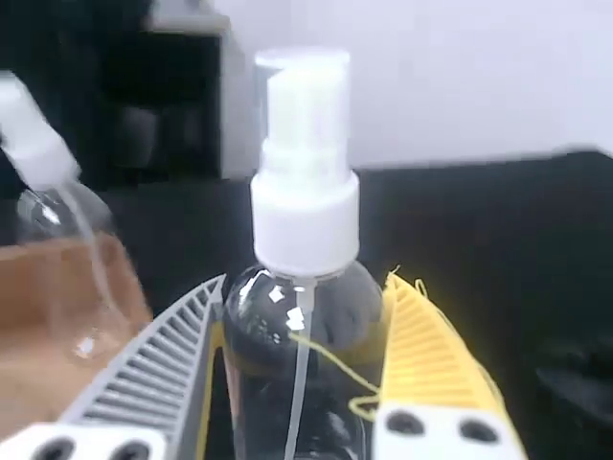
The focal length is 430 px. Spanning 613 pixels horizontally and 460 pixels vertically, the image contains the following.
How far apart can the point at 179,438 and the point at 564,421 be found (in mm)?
300

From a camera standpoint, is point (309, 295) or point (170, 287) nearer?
point (309, 295)

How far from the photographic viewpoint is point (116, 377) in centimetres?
9.1

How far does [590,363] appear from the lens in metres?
0.338

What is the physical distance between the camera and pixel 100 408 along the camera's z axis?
8.2cm

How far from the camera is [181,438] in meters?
0.079

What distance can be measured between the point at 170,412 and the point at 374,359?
5.2cm

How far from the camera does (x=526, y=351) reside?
35.6cm

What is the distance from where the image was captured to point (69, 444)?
7.1 centimetres

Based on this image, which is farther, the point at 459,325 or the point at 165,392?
the point at 459,325

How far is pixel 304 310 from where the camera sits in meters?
0.107

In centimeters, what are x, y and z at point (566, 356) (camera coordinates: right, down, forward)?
(20.8, 10.3, 34.7)

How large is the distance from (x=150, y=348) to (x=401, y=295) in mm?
65

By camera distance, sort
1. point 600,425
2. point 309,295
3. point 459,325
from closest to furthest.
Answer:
point 309,295 < point 600,425 < point 459,325

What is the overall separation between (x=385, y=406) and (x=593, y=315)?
0.407 m

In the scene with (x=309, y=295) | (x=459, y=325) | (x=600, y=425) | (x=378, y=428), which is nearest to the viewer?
(x=378, y=428)

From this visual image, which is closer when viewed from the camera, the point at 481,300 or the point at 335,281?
the point at 335,281

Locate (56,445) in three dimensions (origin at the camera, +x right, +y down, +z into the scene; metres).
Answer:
(-0.041, 0.036, 0.071)

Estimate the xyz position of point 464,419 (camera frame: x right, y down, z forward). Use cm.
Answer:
(2.8, 3.4, 7.7)

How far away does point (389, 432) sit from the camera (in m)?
0.075

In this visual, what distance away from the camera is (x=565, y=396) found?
30.9 cm

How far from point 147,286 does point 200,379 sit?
0.368 m
